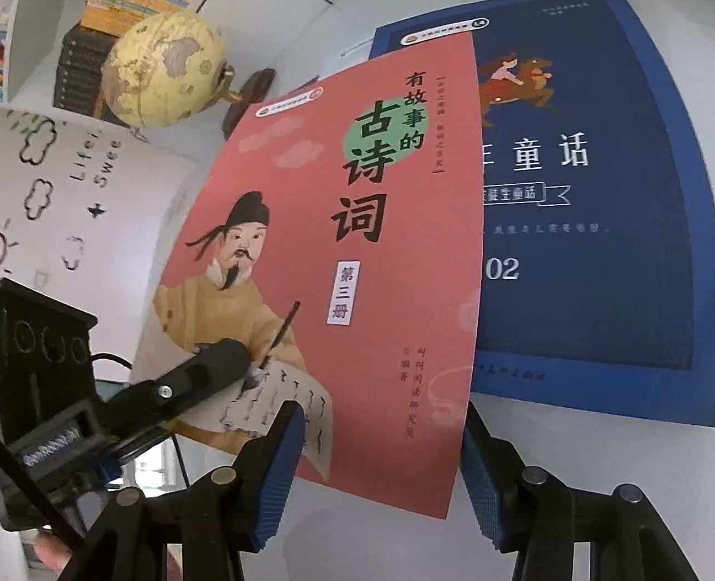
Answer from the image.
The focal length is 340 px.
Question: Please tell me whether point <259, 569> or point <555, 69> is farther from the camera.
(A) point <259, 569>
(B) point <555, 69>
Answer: A

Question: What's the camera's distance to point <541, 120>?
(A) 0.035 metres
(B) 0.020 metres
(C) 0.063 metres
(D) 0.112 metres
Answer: D

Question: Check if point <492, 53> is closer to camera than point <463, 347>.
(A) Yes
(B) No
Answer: B

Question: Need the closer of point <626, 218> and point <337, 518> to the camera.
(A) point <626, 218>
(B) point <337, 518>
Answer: A

